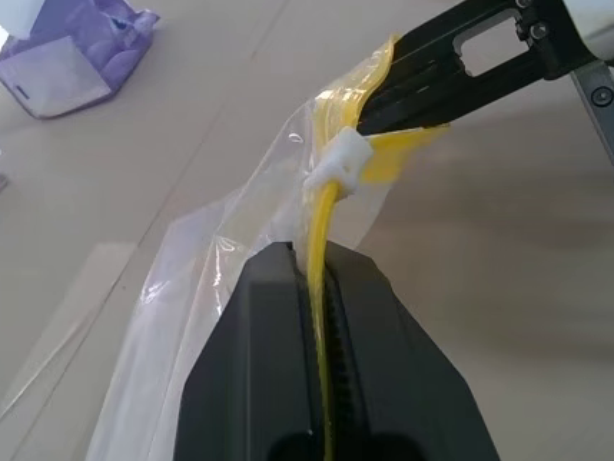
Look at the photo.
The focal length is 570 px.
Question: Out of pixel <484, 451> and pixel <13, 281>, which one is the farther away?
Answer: Pixel <13, 281>

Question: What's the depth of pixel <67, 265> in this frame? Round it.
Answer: 30 cm

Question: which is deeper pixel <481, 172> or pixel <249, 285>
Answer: Pixel <481, 172>

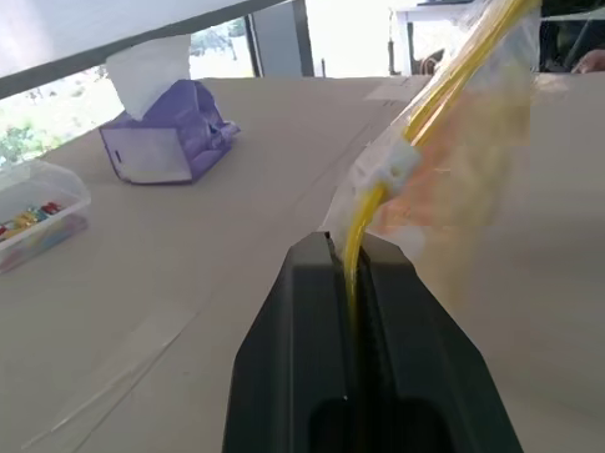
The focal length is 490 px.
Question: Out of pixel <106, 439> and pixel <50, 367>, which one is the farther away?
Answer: Pixel <50, 367>

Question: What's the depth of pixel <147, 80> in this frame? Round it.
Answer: 47 cm

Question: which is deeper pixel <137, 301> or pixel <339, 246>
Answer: Pixel <137, 301>

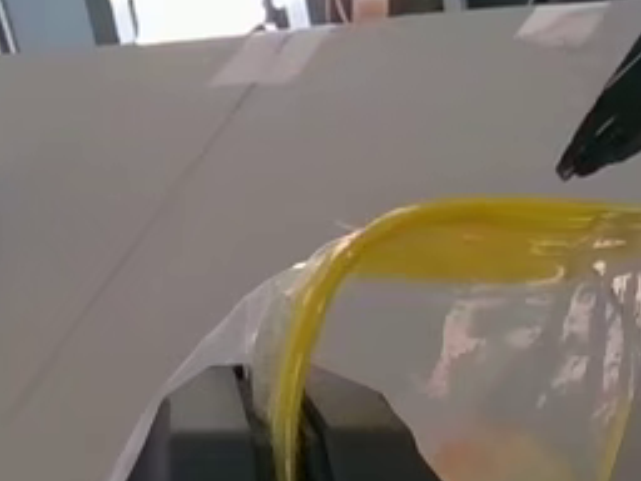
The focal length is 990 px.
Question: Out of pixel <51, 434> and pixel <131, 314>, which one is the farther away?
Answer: Pixel <131, 314>

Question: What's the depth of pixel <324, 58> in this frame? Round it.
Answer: 65 cm

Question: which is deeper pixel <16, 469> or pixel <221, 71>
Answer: Pixel <221, 71>

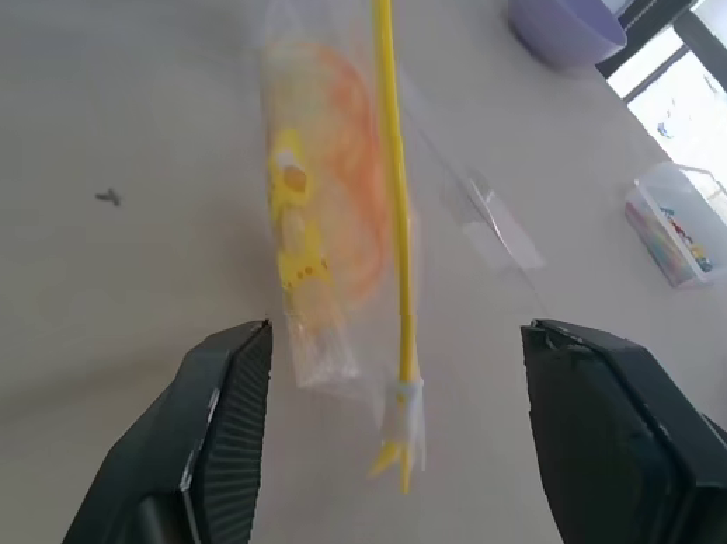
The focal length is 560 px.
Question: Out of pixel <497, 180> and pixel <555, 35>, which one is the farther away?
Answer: Pixel <555, 35>

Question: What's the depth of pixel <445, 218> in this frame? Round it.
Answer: 32 cm

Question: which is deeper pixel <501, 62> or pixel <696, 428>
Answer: Pixel <501, 62>

